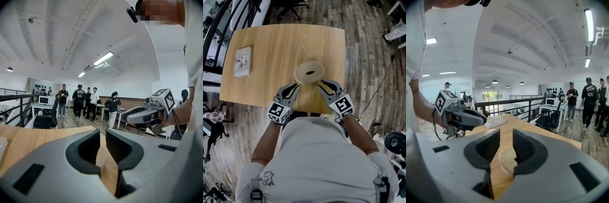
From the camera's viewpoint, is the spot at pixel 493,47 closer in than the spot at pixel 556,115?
No.
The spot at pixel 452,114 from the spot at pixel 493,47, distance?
3.74 metres.
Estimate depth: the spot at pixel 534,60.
3.77 metres.
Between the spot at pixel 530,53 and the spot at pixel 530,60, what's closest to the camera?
The spot at pixel 530,53.
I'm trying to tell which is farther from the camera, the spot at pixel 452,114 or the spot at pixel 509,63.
The spot at pixel 509,63.
